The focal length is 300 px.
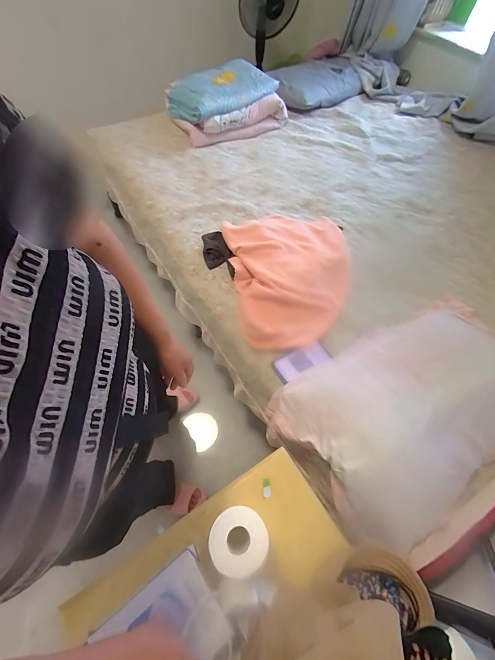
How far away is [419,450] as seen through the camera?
629mm

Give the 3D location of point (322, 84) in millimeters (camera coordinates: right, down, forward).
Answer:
(401, -1302, 1589)

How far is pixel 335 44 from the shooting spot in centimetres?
171.1

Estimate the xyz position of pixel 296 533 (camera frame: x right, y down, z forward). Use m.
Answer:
(0.094, 0.392, 0.574)

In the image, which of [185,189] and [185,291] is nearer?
[185,291]

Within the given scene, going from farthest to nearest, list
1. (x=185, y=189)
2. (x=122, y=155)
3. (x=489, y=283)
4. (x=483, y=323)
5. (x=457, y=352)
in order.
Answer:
(x=122, y=155), (x=185, y=189), (x=489, y=283), (x=483, y=323), (x=457, y=352)

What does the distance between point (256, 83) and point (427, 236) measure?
1.008 m

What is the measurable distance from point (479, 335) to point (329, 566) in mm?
699

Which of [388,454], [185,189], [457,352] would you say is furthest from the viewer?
[185,189]

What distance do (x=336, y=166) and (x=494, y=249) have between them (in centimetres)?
70.8

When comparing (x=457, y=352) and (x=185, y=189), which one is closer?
(x=457, y=352)

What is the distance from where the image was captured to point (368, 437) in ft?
2.122

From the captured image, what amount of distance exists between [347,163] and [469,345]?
0.975 m

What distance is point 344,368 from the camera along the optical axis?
2.545 ft

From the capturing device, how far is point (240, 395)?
3.152 feet

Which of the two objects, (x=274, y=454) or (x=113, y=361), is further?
(x=274, y=454)

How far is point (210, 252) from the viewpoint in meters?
1.013

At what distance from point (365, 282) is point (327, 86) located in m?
1.297

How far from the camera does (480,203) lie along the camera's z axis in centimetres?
115.9

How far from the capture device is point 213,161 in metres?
1.359

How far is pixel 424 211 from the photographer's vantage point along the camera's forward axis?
1171mm

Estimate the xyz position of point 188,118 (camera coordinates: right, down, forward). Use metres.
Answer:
(-0.257, -0.930, 1.314)

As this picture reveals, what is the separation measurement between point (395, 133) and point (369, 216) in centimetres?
67.8
